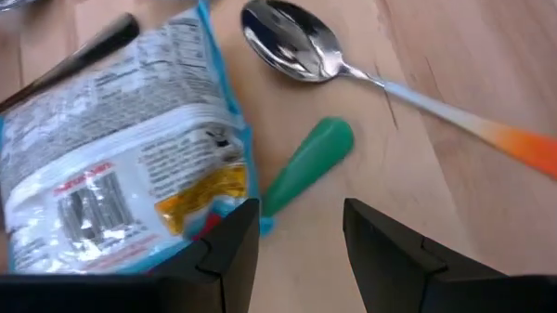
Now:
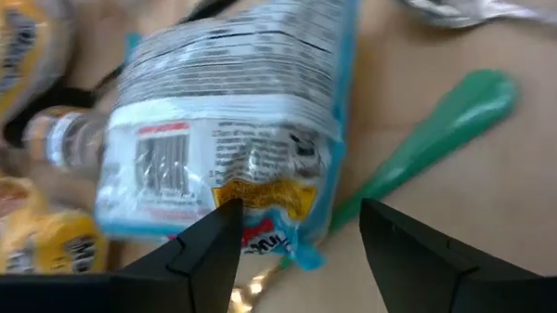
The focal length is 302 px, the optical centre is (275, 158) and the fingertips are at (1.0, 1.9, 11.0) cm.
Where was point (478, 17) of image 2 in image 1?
[325, 74]
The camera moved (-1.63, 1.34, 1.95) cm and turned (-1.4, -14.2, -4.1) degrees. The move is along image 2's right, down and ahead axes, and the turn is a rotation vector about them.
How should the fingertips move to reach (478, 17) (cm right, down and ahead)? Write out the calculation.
In image 1: (325, 74)
Lens distortion: small
With the camera's turn undone = (325, 74) rotated by (1.4, 14.2, 4.1) degrees = (415, 66)
Parallax in x = 415 - 478 = -63 px
Pixels from centre = 415 - 275 = 140 px
Depth = (focal length × move right - pixels from centre × move ahead) / parallax = (302 × (-1.63) - 140 × 1.95) / (-63) = (-492.26 - 273) / (-63) = -765.26 / (-63) = 12.1 cm
Right of the camera ≈ 8.3 cm
Down from the camera ≈ -5.7 cm
Offset = (right, down, depth) - fingertips = (8.3, -5.7, 12.1) - (1.0, 1.9, 11.0) = (7.3, -7.6, 1.1) cm
Would closing now pinch that exact spot? no
